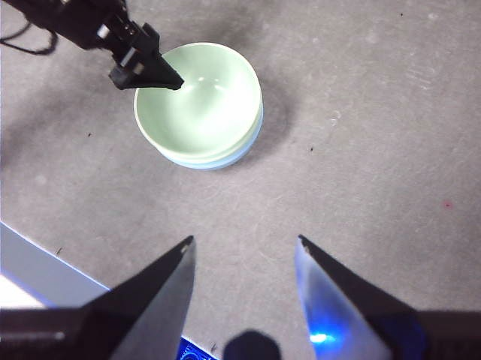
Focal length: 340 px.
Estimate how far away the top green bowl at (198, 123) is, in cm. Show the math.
Physical size ≈ 14.3 cm
Edges: (163, 152), (238, 53)
Apparent size = √((238 − 163)² + (152 − 53)²) = 124 px
Depth = focal length × physical size / apparent size = 340 × 14.3 / 124 = 39.2 cm
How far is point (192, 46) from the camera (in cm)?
39.8
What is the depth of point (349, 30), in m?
0.469
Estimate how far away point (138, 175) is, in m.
0.435
